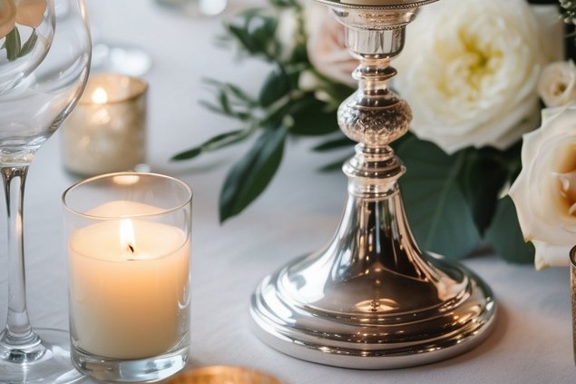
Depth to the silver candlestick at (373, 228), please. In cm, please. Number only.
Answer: 113.4
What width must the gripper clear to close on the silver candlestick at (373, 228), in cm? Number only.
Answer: 10.8
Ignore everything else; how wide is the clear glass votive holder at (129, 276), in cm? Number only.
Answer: 5.8
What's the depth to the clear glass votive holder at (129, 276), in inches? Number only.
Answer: 42.1
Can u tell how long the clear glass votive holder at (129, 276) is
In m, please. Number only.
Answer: 0.101
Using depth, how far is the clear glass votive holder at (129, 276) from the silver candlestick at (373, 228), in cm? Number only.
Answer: 13.4
